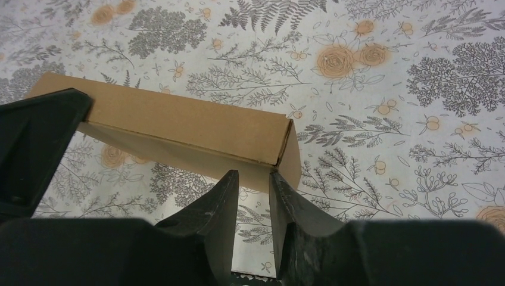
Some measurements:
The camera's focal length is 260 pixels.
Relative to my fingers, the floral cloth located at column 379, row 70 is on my right.
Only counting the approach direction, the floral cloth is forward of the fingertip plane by one hundred sixty-three millimetres.
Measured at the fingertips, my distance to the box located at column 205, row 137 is thirty-seven millimetres.
